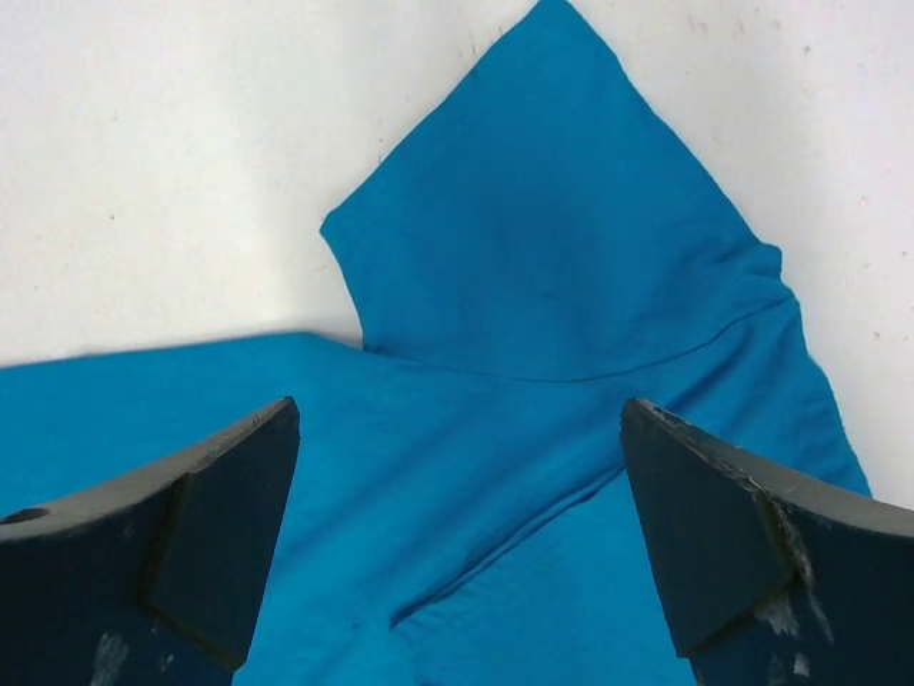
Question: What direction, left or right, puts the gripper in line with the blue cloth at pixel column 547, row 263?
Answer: For the blue cloth at pixel column 547, row 263, it's right.

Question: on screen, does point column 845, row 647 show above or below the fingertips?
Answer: In the picture, point column 845, row 647 is below the fingertips.

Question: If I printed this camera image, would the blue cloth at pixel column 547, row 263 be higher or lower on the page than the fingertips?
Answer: The blue cloth at pixel column 547, row 263 is higher in the camera image.

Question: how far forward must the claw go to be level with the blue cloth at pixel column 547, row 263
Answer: 11.7cm forward.

